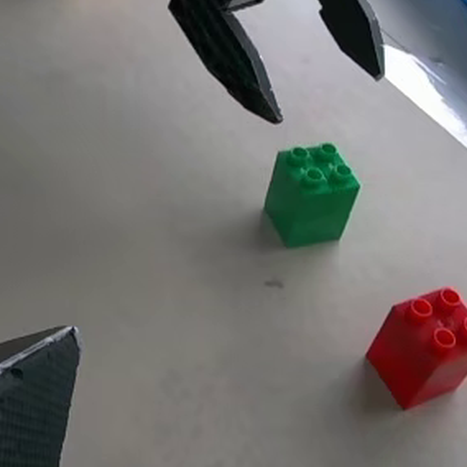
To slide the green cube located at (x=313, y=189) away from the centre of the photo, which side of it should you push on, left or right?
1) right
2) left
2)
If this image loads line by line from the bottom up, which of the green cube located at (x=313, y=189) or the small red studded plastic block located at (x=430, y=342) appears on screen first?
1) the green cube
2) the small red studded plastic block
2)
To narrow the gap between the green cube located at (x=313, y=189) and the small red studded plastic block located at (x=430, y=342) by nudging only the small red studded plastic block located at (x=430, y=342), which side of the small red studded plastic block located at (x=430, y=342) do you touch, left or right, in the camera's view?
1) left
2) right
2)
